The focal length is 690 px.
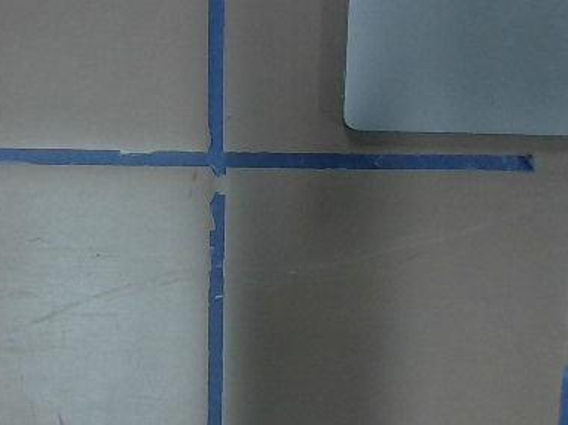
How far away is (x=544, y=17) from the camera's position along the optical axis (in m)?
0.453

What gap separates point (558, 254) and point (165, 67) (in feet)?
0.939

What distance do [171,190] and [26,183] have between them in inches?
3.77

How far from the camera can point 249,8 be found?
442mm

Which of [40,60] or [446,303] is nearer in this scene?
[40,60]

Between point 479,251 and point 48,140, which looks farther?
point 479,251

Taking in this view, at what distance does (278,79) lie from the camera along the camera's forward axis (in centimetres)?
44.8

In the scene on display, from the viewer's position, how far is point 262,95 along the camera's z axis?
44.8 centimetres

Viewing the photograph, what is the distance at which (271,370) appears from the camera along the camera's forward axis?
467mm

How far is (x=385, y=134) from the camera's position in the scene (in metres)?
0.457

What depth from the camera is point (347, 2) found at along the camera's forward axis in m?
0.447

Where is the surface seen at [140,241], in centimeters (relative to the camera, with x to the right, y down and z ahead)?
(-9.5, 1.9, 45.1)

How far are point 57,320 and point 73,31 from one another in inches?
7.46

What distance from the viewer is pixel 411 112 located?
0.450 meters

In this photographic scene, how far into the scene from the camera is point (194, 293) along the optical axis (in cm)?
45.7

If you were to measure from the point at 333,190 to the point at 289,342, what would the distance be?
10.6 centimetres

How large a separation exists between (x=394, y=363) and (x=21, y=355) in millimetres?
254

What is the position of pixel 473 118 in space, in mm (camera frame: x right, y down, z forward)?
(120, -60, 455)

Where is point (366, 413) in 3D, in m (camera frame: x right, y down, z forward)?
(0.056, 0.139, 0.476)

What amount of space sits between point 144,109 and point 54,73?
0.062 metres
